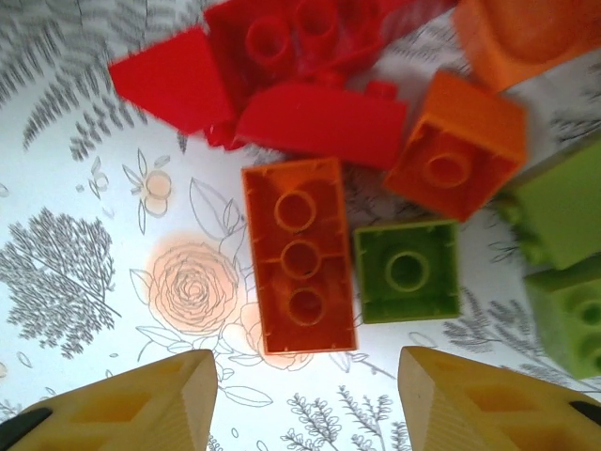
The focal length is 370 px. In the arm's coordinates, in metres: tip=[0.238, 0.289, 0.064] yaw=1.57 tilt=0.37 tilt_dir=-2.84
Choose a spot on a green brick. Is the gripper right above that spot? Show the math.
Green brick: at (406, 262)
Spot straight below the gripper: (316, 325)
Error right in the picture: about 0.030 m
Error up in the picture: about 0.020 m
Picture right, in the arm's axes = (cos(yaw), sin(yaw)) = (cos(1.57), sin(1.57)) = (0.001, 1.000)
Picture up, in the arm's axes = (-sin(yaw), cos(yaw)) = (-1.000, 0.001)
Move = error right * picture right + error up * picture up = 0.030 * (0.001, 1.000) + 0.020 * (-1.000, 0.001) = (-0.020, 0.030) m
New position = tip + move = (0.238, 0.289) + (-0.020, 0.030) = (0.218, 0.319) m
Distance to move = sqrt((-0.020)^2 + 0.030^2) = 0.036 m
Lined up (within 0.02 m)? 0.036 >= 0.02, so no
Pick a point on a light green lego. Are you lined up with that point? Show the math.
Light green lego: at (549, 206)
Spot straight below the gripper: (316, 325)
Error right in the picture: about 0.075 m
Error up in the picture: about 0.039 m
Picture right, in the arm's axes = (cos(yaw), sin(yaw)) = (cos(1.57), sin(1.57)) = (0.001, 1.000)
Picture up, in the arm's axes = (-sin(yaw), cos(yaw)) = (-1.000, 0.001)
Move = error right * picture right + error up * picture up = 0.075 * (0.001, 1.000) + 0.039 * (-1.000, 0.001) = (-0.039, 0.075) m
New position = tip + move = (0.238, 0.289) + (-0.039, 0.075) = (0.199, 0.364) m
Distance to move = sqrt((-0.039)^2 + 0.075^2) = 0.085 m
Lined up (within 0.02 m)? 0.085 >= 0.02, so no
